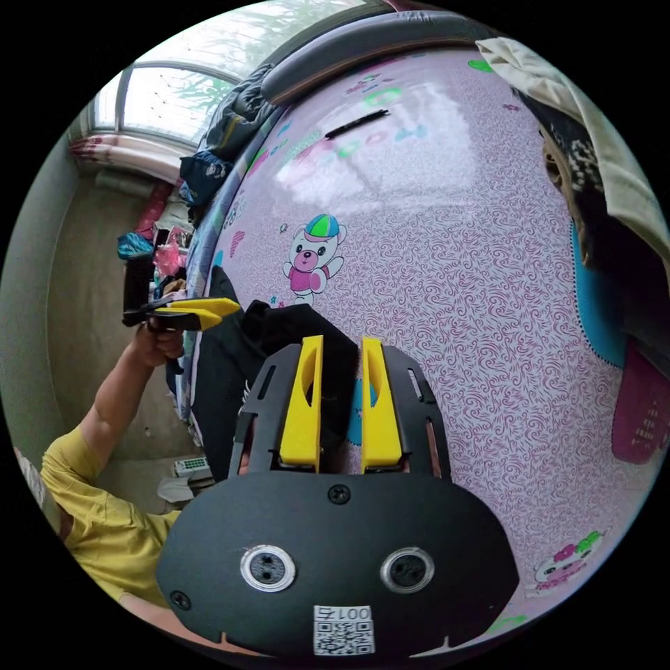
From where the picture was taken, point 413,450 is about six centimetres away.
Checking point 338,339 against point 202,231, the one with less depth is point 338,339.
Along the camera's viewing axis, point 294,241 is thirty-two centimetres out.
The depth gap between point 461,375 and the farther point 332,239 is eleven centimetres.
